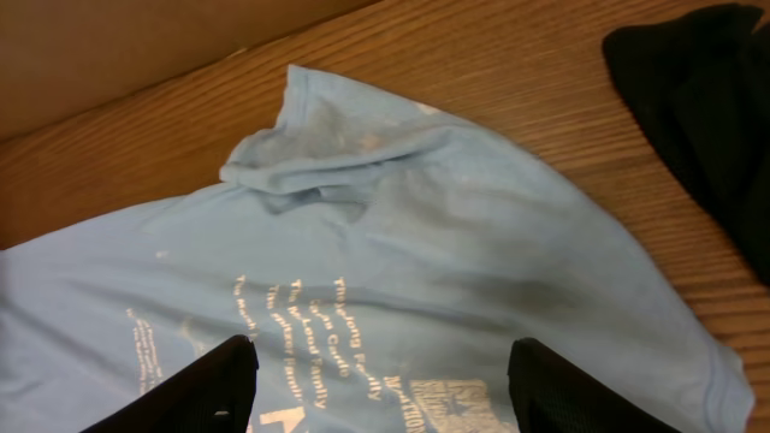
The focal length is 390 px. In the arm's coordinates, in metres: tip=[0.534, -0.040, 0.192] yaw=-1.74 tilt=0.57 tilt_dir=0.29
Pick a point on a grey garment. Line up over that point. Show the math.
Grey garment: pixel (391, 247)
Spot straight below the gripper: (457, 283)
Offset right in the picture ≈ -0.050 m
Offset up in the picture ≈ 0.025 m
Picture right, in the arm's axes = (cos(yaw), sin(yaw)) = (cos(-1.74), sin(-1.74)) = (-0.168, -0.986)
Picture up, in the arm's axes = (-sin(yaw), cos(yaw)) = (0.986, -0.168)
Move = offset right × picture right + offset up × picture up = -0.050 × (-0.168, -0.986) + 0.025 × (0.986, -0.168) = (0.033, 0.045) m
New position = tip + move = (0.534, -0.040) + (0.033, 0.045) = (0.567, 0.005) m
Distance to move = √(0.033² + 0.045²) = 0.056 m
Already lined up (within 0.02 m)? 0.056 ≥ 0.02, so no
